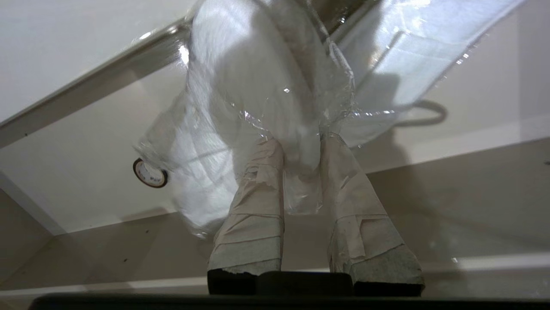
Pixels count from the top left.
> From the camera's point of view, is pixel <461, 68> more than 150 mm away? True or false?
True
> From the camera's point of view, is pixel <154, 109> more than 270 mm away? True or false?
True
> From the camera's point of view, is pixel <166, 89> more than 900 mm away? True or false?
False
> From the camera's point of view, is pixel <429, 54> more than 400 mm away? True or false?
False
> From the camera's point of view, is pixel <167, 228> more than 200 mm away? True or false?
True
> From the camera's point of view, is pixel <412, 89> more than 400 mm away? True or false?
False
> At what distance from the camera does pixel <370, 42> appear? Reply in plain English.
That's 258 mm.
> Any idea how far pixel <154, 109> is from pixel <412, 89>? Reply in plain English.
They're about 359 mm apart.
